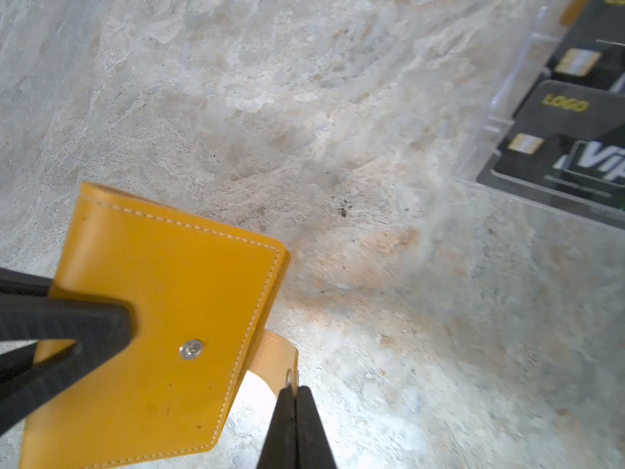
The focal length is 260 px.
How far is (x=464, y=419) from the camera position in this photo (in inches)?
6.21

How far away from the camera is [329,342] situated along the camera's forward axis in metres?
0.18

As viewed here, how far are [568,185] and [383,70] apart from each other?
13.0 cm

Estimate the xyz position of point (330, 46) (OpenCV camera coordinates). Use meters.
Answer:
(0.012, -0.135, 0.212)

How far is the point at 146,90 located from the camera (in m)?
0.24

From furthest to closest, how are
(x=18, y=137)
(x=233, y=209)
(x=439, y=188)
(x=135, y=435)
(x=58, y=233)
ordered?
(x=18, y=137) > (x=58, y=233) > (x=233, y=209) > (x=439, y=188) > (x=135, y=435)

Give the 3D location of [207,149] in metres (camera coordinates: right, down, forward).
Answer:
(-0.090, -0.066, 0.219)

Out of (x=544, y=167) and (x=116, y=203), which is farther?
(x=544, y=167)

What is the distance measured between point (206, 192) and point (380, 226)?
140 mm

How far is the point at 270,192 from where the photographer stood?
20.3 centimetres

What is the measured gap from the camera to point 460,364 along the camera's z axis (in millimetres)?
163

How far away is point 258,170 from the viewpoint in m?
0.21

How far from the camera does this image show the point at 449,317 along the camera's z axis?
6.60 inches

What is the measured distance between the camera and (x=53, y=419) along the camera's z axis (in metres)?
0.08

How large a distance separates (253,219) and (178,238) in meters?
0.11

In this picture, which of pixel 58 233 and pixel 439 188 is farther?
pixel 58 233

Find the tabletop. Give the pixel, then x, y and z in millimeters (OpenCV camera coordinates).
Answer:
[293,101], at (-16, -97, 211)

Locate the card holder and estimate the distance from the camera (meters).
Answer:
(155, 292), 0.090 meters

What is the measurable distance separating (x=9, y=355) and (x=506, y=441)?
24.1cm
